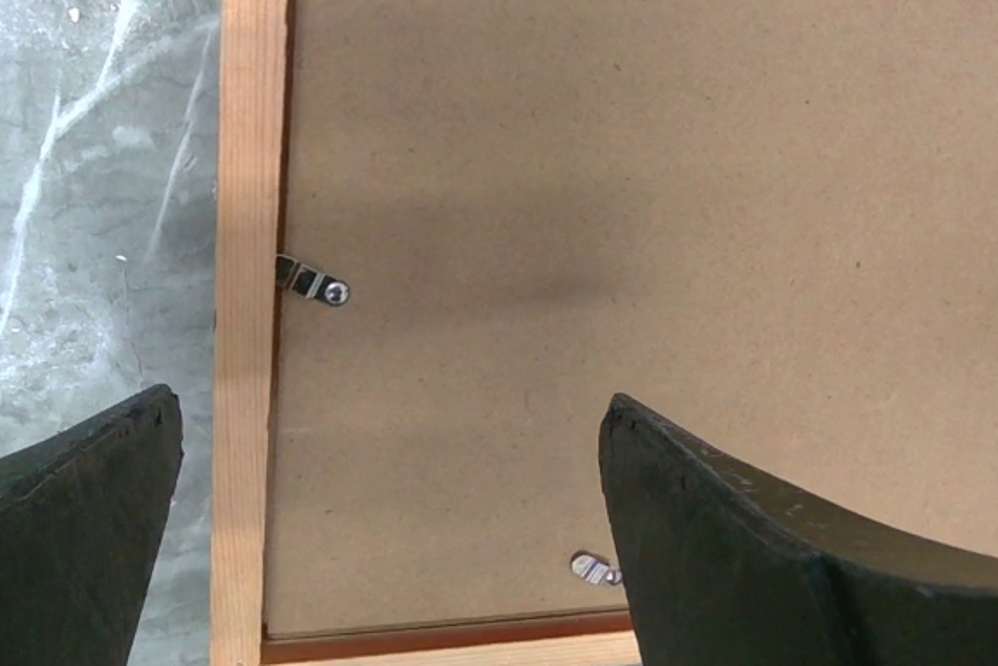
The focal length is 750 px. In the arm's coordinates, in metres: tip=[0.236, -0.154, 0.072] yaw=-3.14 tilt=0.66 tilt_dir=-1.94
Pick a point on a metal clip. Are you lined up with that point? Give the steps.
Metal clip: at (301, 277)
Going straight down, the gripper lands at: (337, 317)
Offset right in the image ~ -0.009 m
Offset up in the image ~ 0.012 m
Image right, in the arm's axes = (cos(yaw), sin(yaw)) = (cos(-3.14), sin(-3.14)) = (-1.000, -0.002)
Image up, in the arm's axes = (-sin(yaw), cos(yaw)) = (0.002, -1.000)
Move = offset right * image right + offset up * image up = -0.009 * (-1.000, -0.002) + 0.012 * (0.002, -1.000) = (0.009, -0.012) m
New position = tip + move = (0.236, -0.154) + (0.009, -0.012) = (0.245, -0.166) m
Length of the move = sqrt(0.009**2 + (-0.012)**2) = 0.015 m
Lined up (within 0.02 m)? 0.015 < 0.02, so yes
